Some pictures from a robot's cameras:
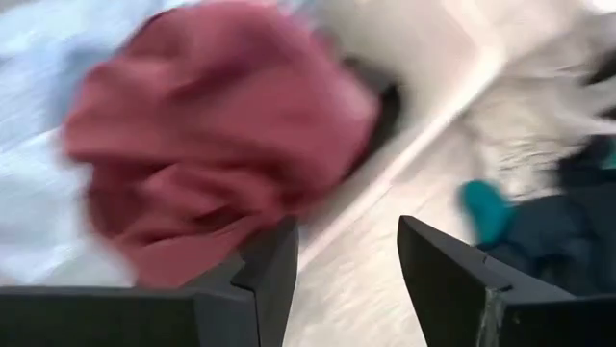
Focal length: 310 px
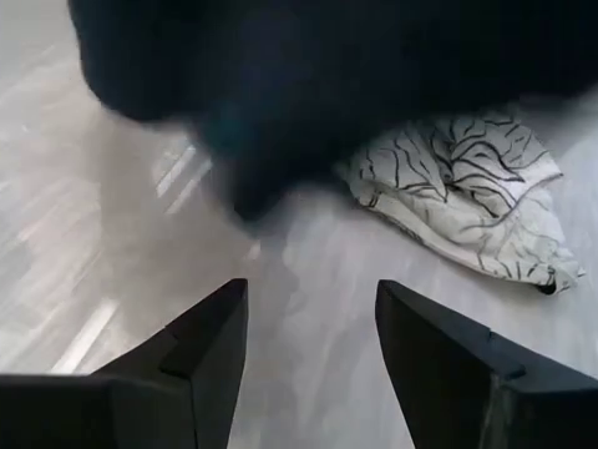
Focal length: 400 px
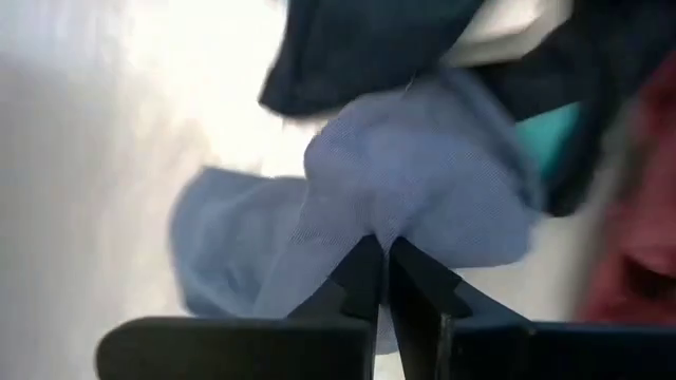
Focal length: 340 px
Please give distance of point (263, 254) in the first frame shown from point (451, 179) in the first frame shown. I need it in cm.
39.6
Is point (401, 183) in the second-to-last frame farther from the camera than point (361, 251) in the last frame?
yes
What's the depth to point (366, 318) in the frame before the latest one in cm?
17.5
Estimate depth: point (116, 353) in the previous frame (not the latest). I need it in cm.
13.3
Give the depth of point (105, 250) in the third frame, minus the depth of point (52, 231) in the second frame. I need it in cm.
2.3
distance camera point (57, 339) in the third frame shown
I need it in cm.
17.8
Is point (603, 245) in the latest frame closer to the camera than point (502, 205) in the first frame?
yes
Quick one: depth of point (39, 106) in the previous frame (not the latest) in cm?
18.0
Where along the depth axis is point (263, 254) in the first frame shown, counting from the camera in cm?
7.5
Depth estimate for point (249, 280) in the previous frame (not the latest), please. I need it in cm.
16.7
